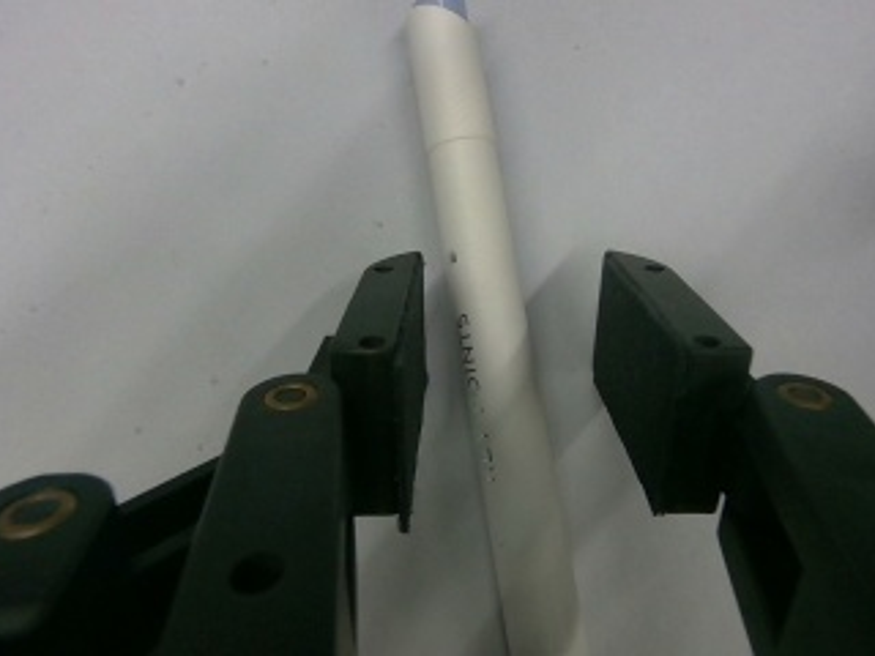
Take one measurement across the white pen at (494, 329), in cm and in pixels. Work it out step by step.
Physical size ≈ 1.1 cm
Edges: (461, 335), (526, 324)
Apparent size = sqrt((526 - 461)^2 + (335 - 324)^2) = 66 px
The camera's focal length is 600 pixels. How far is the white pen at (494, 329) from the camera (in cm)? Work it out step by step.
Distance from the camera = focal length * physical size / apparent size = 600 * 1.1 / 66 = 10.0 cm
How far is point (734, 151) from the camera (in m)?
0.118
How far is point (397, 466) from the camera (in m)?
0.077
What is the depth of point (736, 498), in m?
0.073
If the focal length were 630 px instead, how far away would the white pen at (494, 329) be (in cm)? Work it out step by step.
Distance from the camera = focal length * physical size / apparent size = 630 * 1.1 / 66 = 10.5 cm
